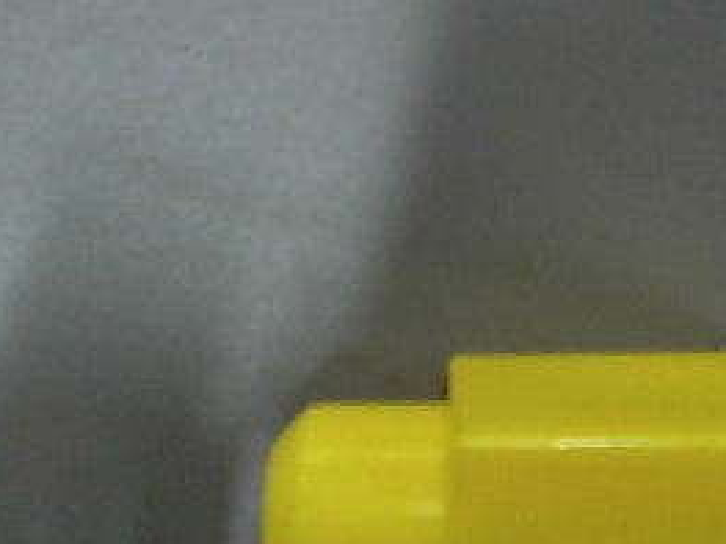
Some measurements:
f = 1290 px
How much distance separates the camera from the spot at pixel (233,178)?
162 mm
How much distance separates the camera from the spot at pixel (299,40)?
157 mm
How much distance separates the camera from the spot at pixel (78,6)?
157 mm
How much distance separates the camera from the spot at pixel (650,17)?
155 mm
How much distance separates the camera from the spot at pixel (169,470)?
173 mm
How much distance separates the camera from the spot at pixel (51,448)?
172 mm
